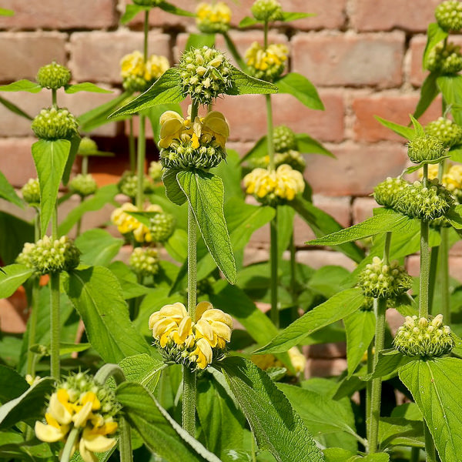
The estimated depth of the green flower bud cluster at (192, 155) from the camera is 1.04 m.
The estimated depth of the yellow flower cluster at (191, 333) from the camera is 1.05 m.
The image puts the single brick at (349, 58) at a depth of 2.13 m.
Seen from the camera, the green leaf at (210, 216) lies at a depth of 1.01 m.
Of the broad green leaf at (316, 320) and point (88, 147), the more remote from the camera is point (88, 147).
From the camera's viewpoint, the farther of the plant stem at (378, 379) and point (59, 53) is point (59, 53).
